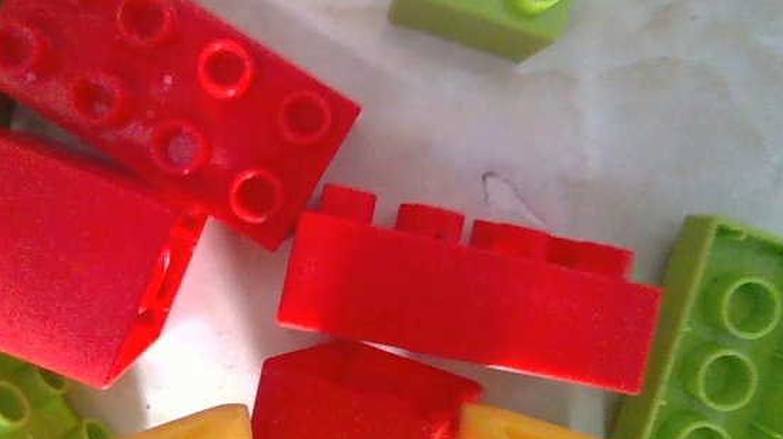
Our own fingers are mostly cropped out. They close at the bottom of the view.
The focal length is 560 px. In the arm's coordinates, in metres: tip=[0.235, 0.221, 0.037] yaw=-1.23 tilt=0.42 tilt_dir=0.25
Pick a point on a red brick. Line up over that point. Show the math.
Red brick: at (348, 428)
Going straight down, the gripper lands at: (356, 433)
Gap right in the picture ≈ -0.002 m
Gap up in the picture ≈ 0.002 m
Picture right, in the arm's axes = (cos(yaw), sin(yaw)) = (cos(-1.23), sin(-1.23)) = (0.334, -0.942)
Picture up, in the arm's axes = (-sin(yaw), cos(yaw)) = (0.942, 0.334)
Move = gap right × picture right + gap up × picture up = -0.002 × (0.334, -0.942) + 0.002 × (0.942, 0.334) = (0.001, 0.003) m
Target = tip + move = (0.235, 0.221) + (0.001, 0.003) = (0.236, 0.224) m
Distance to move = √(0.001² + 0.003²) = 0.003 m
Lined up before the move (within 0.02 m)? 0.003 < 0.02, so yes
